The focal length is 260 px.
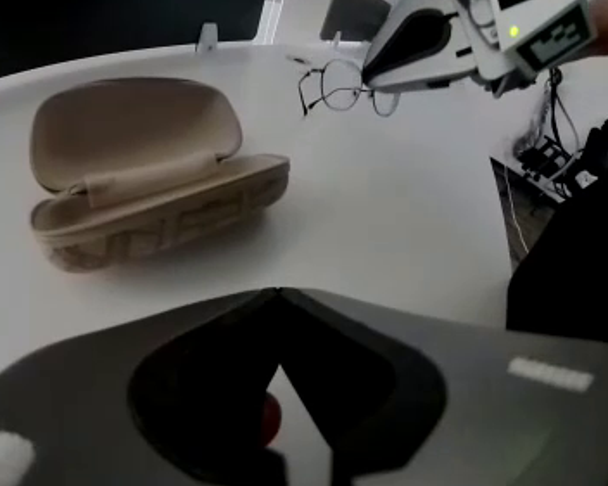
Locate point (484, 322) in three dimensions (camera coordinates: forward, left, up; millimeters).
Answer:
(221, -161, -79)

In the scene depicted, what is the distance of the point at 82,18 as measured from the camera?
195 mm

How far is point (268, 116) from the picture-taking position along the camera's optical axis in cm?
31.4

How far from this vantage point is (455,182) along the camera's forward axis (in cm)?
35.9

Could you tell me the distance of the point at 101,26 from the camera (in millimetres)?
227

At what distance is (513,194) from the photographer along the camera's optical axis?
2.333 metres

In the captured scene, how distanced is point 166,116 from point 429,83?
22.9 cm

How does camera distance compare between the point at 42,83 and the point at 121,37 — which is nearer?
the point at 42,83

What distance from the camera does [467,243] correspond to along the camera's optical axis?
28.2 cm

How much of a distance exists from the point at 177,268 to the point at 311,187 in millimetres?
148

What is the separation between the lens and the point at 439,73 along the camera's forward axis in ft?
0.554

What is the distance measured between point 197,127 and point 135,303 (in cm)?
15.1

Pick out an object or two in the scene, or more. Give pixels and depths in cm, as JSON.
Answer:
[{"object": "case", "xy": [156, 177], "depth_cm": 17.0}]

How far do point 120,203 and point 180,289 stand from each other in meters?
0.073

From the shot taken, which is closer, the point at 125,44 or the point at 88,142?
the point at 88,142

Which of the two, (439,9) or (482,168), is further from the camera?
(482,168)

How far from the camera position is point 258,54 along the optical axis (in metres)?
0.484

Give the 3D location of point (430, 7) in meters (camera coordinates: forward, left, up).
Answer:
(0.154, -0.118, 0.192)
